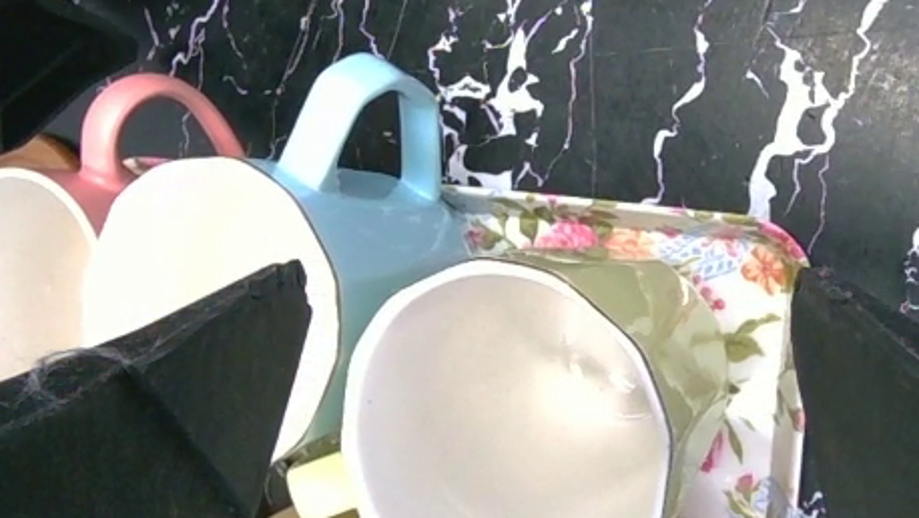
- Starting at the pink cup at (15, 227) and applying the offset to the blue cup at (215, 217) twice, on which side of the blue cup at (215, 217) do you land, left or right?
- right
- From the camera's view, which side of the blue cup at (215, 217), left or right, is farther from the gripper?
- left
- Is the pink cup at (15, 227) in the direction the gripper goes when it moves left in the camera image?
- yes
